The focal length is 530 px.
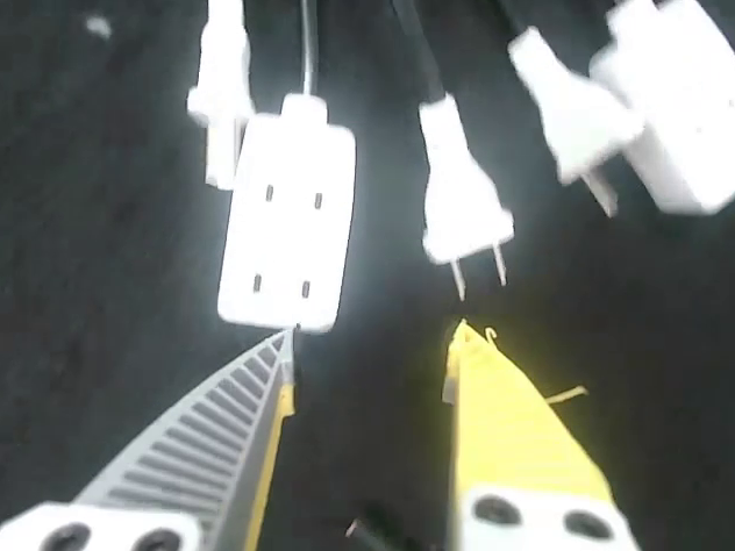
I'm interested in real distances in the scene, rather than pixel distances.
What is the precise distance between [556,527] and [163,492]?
5.6 centimetres

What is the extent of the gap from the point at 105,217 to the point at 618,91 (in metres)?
0.14

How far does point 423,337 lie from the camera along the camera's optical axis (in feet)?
0.49

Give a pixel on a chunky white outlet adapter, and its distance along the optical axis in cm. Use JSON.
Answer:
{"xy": [675, 97], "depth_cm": 13.5}

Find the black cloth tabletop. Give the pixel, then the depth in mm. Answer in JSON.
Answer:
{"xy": [99, 290], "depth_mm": 137}

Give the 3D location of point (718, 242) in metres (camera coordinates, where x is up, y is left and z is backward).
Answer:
(0.010, -0.103, -0.159)

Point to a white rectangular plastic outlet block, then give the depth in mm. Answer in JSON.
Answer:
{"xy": [284, 220], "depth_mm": 123}

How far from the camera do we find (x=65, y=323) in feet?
0.45

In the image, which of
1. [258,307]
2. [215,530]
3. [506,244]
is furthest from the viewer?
[506,244]

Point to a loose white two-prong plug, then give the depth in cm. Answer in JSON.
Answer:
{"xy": [464, 213], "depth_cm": 13.3}

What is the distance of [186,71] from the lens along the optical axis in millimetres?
131

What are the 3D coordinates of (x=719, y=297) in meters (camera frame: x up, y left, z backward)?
(-0.006, -0.105, -0.162)

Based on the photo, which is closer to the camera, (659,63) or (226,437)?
(226,437)

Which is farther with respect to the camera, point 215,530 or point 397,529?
point 397,529

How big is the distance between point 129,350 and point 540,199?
0.12 metres

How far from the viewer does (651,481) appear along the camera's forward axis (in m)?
0.17

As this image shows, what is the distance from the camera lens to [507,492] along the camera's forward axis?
78 millimetres

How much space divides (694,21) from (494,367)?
3.91 inches

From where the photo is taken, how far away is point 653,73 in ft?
0.44

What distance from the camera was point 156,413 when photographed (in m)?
0.14

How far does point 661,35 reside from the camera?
0.13m
